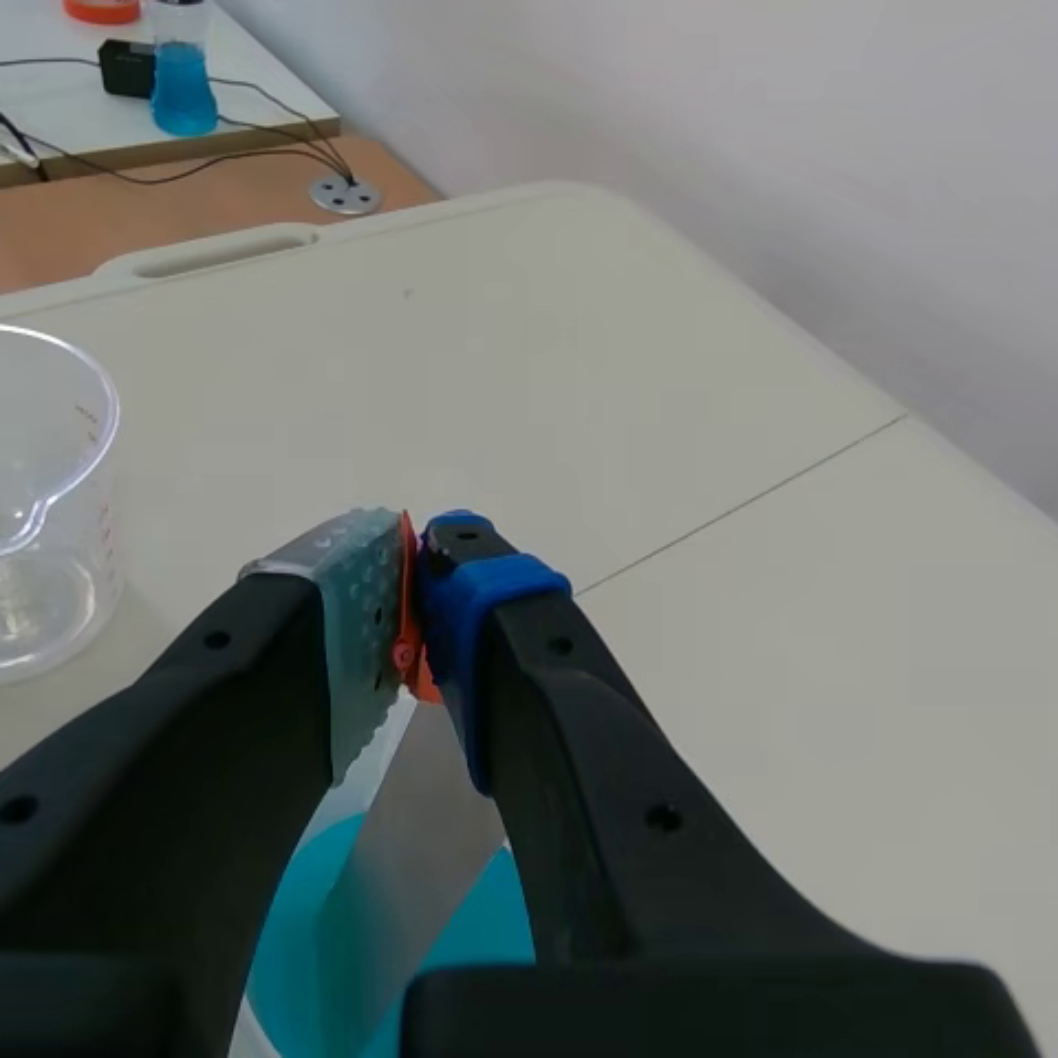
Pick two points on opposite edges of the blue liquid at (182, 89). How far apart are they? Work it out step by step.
Physical size ≈ 5.6 cm
Edge pixels: (155, 89), (210, 89)
Apparent size = 210 - 155 = 55 px
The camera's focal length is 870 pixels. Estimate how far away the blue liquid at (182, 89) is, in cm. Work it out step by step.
Distance from the camera = focal length * physical size / apparent size = 870 * 5.6 / 55 = 88.6 cm
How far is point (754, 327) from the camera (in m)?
0.492
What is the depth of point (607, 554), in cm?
36.1
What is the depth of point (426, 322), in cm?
44.2
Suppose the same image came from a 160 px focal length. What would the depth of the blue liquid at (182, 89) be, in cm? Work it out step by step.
Distance from the camera = focal length * physical size / apparent size = 160 * 5.6 / 55 = 16.3 cm
